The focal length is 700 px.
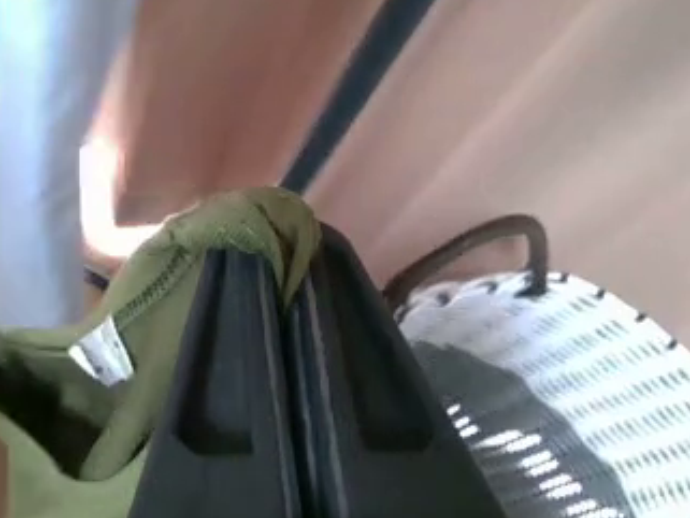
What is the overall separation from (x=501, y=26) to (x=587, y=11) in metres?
0.057

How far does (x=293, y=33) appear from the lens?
0.611 metres

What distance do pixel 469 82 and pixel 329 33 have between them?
4.91 inches

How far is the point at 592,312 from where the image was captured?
60.9 centimetres

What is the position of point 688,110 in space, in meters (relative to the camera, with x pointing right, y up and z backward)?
(0.253, 0.111, -0.575)

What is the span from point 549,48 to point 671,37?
0.078 metres

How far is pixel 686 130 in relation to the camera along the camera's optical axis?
58.9 cm

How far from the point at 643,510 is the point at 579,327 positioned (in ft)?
0.588

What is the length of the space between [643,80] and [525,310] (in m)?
0.196

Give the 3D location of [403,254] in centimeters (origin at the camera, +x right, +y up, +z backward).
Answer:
(5.9, 0.5, -78.4)

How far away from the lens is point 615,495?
2.216 ft

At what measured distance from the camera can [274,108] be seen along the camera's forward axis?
2.280ft

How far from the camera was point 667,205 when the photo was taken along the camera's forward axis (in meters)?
0.660

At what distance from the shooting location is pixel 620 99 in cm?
57.7

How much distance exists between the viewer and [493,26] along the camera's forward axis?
1.787 ft

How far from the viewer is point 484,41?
55.7 centimetres

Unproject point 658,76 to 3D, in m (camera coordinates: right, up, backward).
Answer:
(0.224, 0.133, -0.555)

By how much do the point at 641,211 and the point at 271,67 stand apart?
1.162 ft
